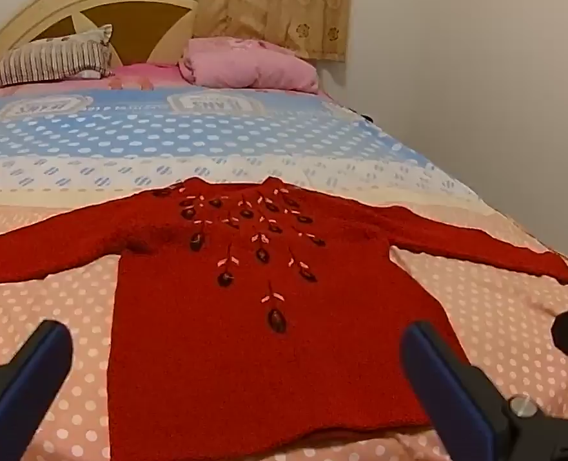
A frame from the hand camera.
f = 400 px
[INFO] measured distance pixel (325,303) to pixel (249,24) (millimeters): 1771
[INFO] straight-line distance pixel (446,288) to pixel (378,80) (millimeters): 1990
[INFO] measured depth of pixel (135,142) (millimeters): 833
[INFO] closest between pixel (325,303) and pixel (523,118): pixel (325,303)
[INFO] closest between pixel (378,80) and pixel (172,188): pixel (172,188)
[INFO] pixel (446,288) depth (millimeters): 480
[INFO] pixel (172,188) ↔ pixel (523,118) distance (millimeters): 1510
